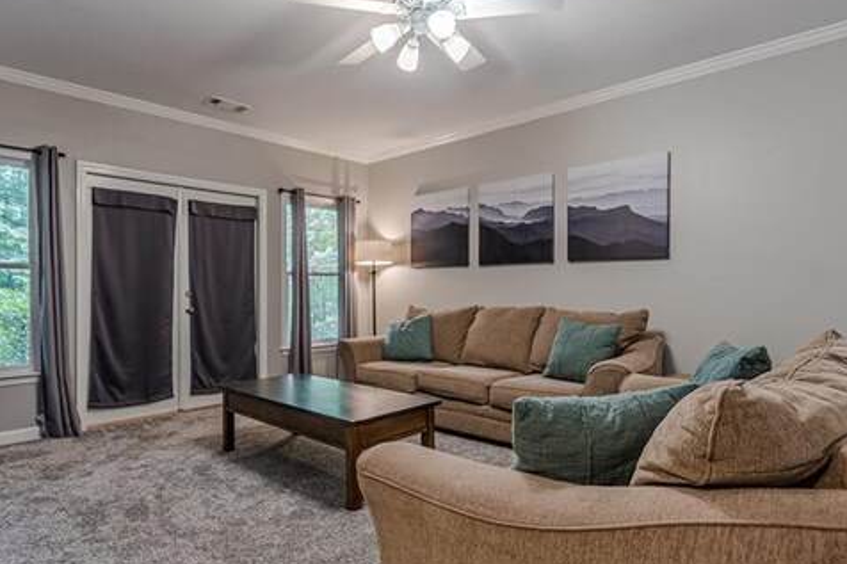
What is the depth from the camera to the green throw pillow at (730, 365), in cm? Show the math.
Edge pixels: (692, 374), (772, 365)
True span across the view: about 31.2 cm
Apparent span = sqrt((772 - 692)^2 + (374 - 365)^2) = 81 px
Focal length: about 520 px
Distance from the camera = focal length * true span / apparent span = 520 * 31.2 / 81 = 200.3 cm
